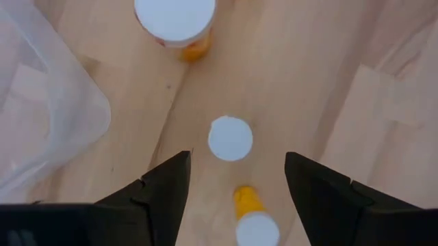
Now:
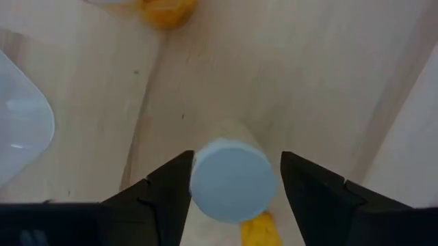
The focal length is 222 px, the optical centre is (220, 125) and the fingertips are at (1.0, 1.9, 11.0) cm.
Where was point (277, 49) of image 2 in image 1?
[260, 73]
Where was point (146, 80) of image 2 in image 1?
[174, 92]
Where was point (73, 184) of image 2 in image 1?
[115, 163]
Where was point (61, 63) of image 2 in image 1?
[122, 79]
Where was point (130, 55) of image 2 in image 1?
[165, 76]
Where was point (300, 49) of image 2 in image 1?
[274, 73]
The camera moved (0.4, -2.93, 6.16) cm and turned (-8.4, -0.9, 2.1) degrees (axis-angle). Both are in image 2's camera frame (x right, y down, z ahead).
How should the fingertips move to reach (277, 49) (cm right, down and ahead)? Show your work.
Match in image 1: (260, 73)
Lens distortion: small
Without the rotation = (260, 73) rotated by (8.4, 0.9, -2.1) degrees = (263, 35)
Parallax in x = 263 − 277 = -14 px
Pixels from centre = 263 − 220 = 43 px
Depth = (focal length × move right − pixels from centre × move ahead) / parallax = (222 × 0.4 − 43 × 6.16) / (-14) = (88.8 − 264.88) / (-14) = -176.08 / (-14) = 12.6 cm
Right of the camera = (x − centre x) × depth / focal length = (277 − 220) × 12.6 / 222 = 3.2 cm
Down from the camera = (y − centre y) × depth / focal length = (49 − 125) × 12.6 / 222 = -4.3 cm
From the fingertips = (right, down, depth) − fingertips = (3.2, -4.3, 12.6) − (1.0, 1.9, 11.0) = (2.2, -6.2, 1.6) cm
Between the fingers? no
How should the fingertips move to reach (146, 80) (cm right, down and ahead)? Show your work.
Match in image 1: (174, 92)
Lens distortion: small
Without the rotation = (174, 92) rotated by (8.4, 0.9, -2.1) degrees = (174, 60)
Parallax in x = 174 − 146 = 28 px
Pixels from centre = 174 − 220 = -46 px
Depth = (focal length × move right − pixels from centre × move ahead) / parallax = (222 × 0.4 − (-46) × 6.16) / 28 = (88.8 − (-283.36)) / 28 = 372.16 / 28 = 13.3 cm
Right of the camera = (x − centre x) × depth / focal length = (146 − 220) × 13.3 / 222 = -4.4 cm
Down from the camera = (y − centre y) × depth / focal length = (80 − 125) × 13.3 / 222 = -2.7 cm
From the fingertips = (right, down, depth) − fingertips = (-4.4, -2.7, 13.3) − (1.0, 1.9, 11.0) = (-5.4, -4.6, 2.3) cm
Between the fingers? no
